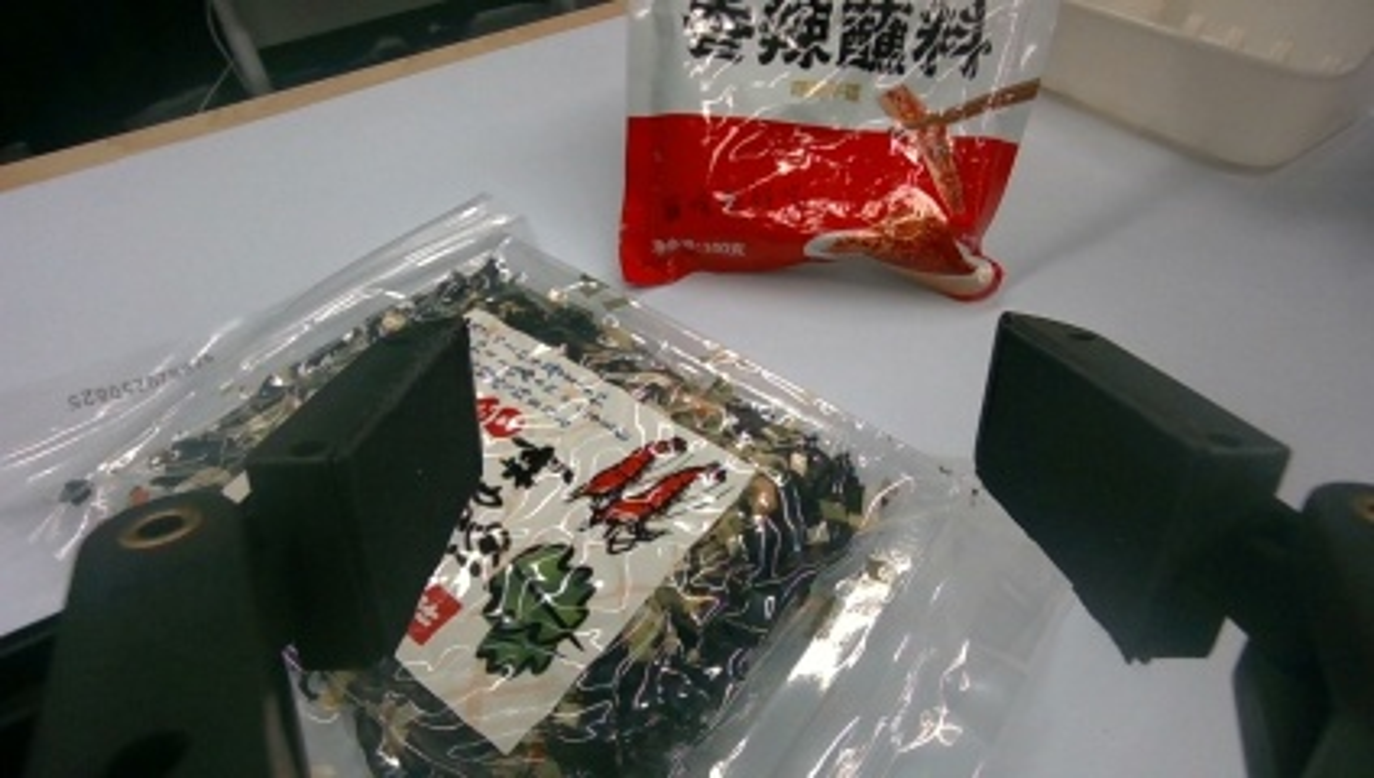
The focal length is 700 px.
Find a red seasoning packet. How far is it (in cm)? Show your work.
Pixel: (827, 111)
Edge pixels: (631, 135), (1016, 151)
Size in the image = sqrt((1016 - 631)**2 + (151 - 135)**2) = 385 px
True size ~ 14.5 cm
Distance = focal length * true size / size in the image = 700 * 14.5 / 385 = 26.4 cm
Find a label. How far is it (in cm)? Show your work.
Pixel: (607, 487)
Edge pixels: (436, 691), (614, 390)
Size in the image = sqrt((614 - 436)**2 + (691 - 390)**2) = 350 px
True size ~ 10.0 cm
Distance = focal length * true size / size in the image = 700 * 10.0 / 350 = 20.0 cm
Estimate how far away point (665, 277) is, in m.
0.281
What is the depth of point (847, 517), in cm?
19.7
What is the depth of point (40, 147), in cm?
163.0
